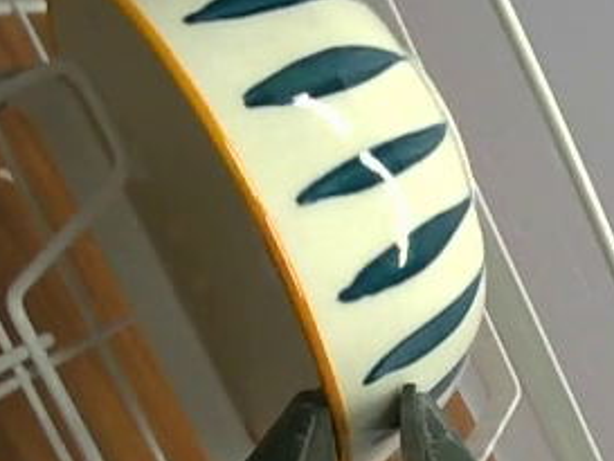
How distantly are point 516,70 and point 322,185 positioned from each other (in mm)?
310

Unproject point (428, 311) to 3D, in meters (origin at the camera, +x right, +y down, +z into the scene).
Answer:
(0.020, 0.013, 0.143)

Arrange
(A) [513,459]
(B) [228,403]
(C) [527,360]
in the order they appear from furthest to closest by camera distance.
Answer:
(A) [513,459] > (C) [527,360] > (B) [228,403]

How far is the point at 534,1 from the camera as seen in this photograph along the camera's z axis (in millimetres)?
406

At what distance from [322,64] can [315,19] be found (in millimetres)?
10

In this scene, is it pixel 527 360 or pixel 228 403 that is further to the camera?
pixel 527 360

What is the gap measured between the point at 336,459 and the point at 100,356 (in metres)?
0.155

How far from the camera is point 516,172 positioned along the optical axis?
0.435 metres

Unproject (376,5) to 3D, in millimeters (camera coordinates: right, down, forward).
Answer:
(21, -67, 270)

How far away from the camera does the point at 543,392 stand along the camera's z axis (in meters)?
0.273

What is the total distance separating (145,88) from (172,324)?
0.064 metres

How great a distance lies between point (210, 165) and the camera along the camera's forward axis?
0.446 feet

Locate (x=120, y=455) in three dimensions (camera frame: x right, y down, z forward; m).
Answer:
(-0.056, 0.068, 0.265)

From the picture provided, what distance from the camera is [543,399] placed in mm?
274

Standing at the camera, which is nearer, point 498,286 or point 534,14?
point 498,286

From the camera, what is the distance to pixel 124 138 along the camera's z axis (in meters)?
0.167

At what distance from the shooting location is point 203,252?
0.522ft

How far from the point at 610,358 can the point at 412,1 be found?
0.206 m

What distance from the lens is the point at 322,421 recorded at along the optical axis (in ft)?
0.407

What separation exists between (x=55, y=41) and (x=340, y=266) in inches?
2.97

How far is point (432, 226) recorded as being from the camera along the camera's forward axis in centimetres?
14.4

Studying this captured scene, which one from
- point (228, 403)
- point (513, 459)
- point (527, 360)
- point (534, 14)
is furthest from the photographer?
point (513, 459)

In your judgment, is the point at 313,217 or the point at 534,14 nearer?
the point at 313,217
